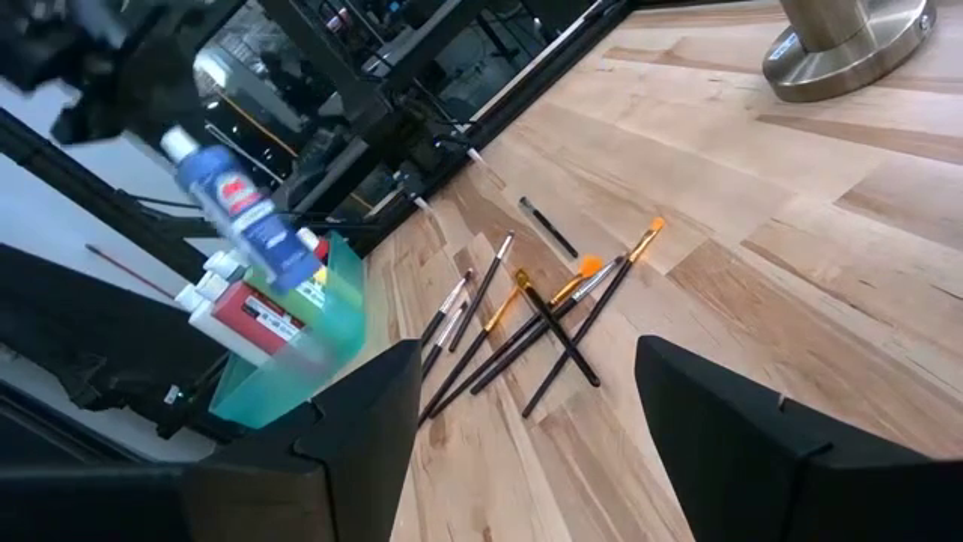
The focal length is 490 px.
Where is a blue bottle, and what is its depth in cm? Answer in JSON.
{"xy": [212, 178], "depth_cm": 41.8}
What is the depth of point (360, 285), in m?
0.665
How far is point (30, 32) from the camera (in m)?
0.337
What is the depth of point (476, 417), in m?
0.348
